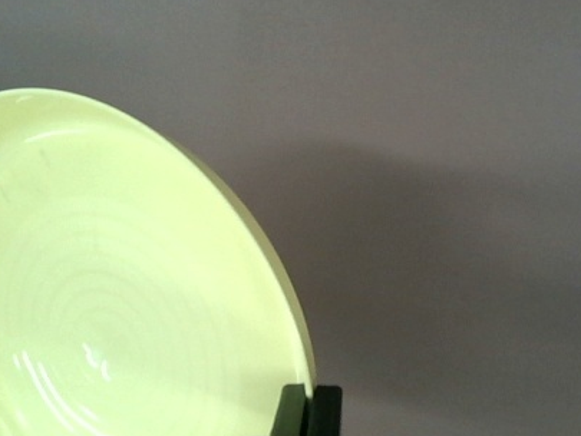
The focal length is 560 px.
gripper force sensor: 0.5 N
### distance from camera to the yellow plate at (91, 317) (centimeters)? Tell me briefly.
Depth: 21.6 centimetres.

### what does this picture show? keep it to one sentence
a robot gripper's dark fingertips at the rim of a yellow-green plate, with a plain grey surface behind it.

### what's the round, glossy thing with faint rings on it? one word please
plate

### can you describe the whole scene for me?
a shiny yellow-green plate with faint circular rings fills the left side of the view, partly cut off by the edge. the dark tips of a gripper are at its rim near the bottom. the rest is a plain grey surface with a soft shadow to the right of the plate.

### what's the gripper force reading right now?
0.5 N

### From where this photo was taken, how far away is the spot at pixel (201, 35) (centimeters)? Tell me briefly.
38.6 centimetres from the camera.

